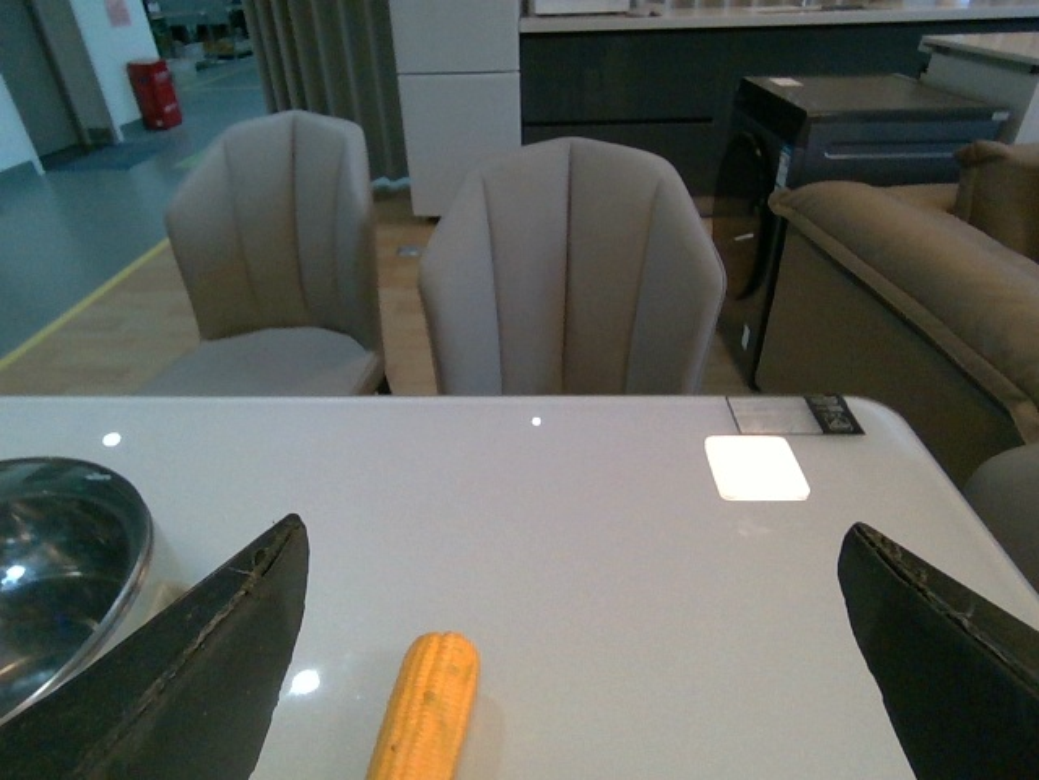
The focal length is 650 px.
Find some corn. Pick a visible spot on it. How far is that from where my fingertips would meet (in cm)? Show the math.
Where the fingertips would meet: at (570, 543), depth ≈ 10.0 cm
Corn: at (426, 704), depth ≈ 38.0 cm
Ahead = object depth - fingertip depth = 38.0 - 10.0 = 28.0 cm
Right of the fingertips ≈ -6.3 cm
Down from the fingertips ≈ 15.8 cm
Total distance = √(ahead² + right² + down²) = √(28.0² + (-6.3)² + 15.8²) = 32.8 cm
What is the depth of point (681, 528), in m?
0.605
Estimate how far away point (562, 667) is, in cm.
47.2
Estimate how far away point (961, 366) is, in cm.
102.8
